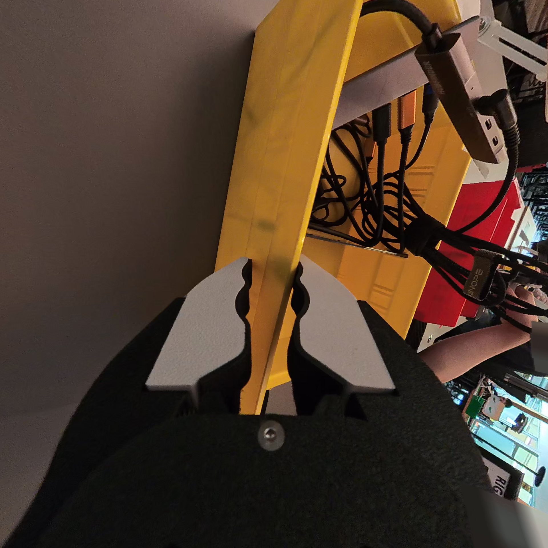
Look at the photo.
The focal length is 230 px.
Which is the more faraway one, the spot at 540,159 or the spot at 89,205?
spot at 540,159
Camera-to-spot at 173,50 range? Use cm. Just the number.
13.9
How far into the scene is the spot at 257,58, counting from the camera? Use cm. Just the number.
15.8
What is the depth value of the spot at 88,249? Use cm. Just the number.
14.2
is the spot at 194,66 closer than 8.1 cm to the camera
no
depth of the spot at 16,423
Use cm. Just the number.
14.4
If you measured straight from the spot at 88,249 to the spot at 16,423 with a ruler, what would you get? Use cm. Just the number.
11.9
